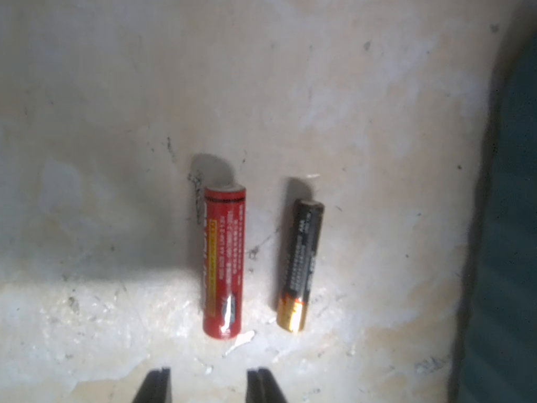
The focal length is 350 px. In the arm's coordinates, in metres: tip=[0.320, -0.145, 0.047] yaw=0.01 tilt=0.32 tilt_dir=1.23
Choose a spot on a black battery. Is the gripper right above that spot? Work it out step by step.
Black battery: at (298, 267)
Where the gripper would land: (210, 338)
Offset right in the picture: about 0.029 m
Offset up in the picture: about 0.021 m
Picture right, in the arm's axes = (cos(yaw), sin(yaw)) = (cos(0.01), sin(0.01)) = (1.000, 0.010)
Picture up, in the arm's axes = (-sin(yaw), cos(yaw)) = (-0.010, 1.000)
Move = offset right * picture right + offset up * picture up = 0.029 * (1.000, 0.010) + 0.021 * (-0.010, 1.000) = (0.029, 0.021) m
Target = tip + move = (0.320, -0.145) + (0.029, 0.021) = (0.349, -0.124) m
Length of the move = sqrt(0.029^2 + 0.021^2) = 0.036 m
Lined up (within 0.02 m)? 0.036 >= 0.02, so no
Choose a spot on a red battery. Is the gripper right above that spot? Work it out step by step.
Red battery: at (224, 262)
Where the gripper would land: (210, 338)
Offset right in the picture: about 0.004 m
Offset up in the picture: about 0.025 m
Picture right, in the arm's axes = (cos(yaw), sin(yaw)) = (cos(0.01), sin(0.01)) = (1.000, 0.010)
Picture up, in the arm's axes = (-sin(yaw), cos(yaw)) = (-0.010, 1.000)
Move = offset right * picture right + offset up * picture up = 0.004 * (1.000, 0.010) + 0.025 * (-0.010, 1.000) = (0.004, 0.025) m
Target = tip + move = (0.320, -0.145) + (0.004, 0.025) = (0.324, -0.120) m
Length of the move = sqrt(0.004^2 + 0.025^2) = 0.025 m
Lined up (within 0.02 m)? 0.025 >= 0.02, so no
